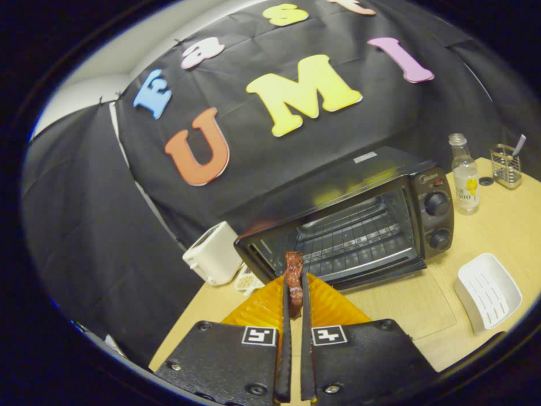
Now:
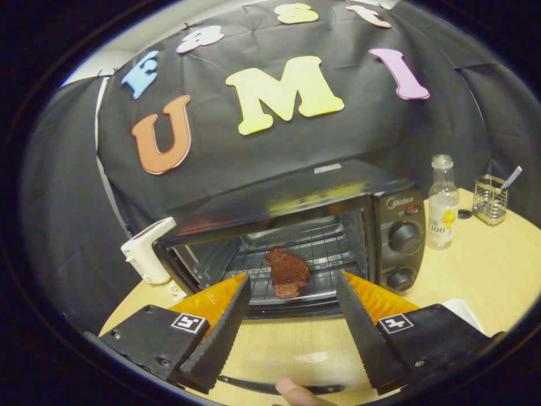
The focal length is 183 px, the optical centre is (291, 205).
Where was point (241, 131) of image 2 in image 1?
[275, 133]
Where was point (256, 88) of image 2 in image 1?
[277, 92]
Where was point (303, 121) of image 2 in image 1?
[329, 116]
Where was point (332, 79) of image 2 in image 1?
[344, 74]
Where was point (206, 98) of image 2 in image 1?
[233, 108]
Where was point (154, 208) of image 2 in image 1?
[204, 216]
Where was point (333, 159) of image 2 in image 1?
[363, 147]
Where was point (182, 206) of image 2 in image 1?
[232, 210]
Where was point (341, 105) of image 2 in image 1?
[360, 97]
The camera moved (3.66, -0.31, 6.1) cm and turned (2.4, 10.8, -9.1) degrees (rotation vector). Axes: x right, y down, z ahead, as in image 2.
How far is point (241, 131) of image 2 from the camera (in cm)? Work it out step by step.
In image 1: (275, 133)
Lens distortion: too large to triangulate
Depth ~ 52.4 cm
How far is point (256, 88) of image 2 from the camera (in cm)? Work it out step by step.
In image 1: (277, 92)
Lens distortion: too large to triangulate
Depth ~ 48.2 cm
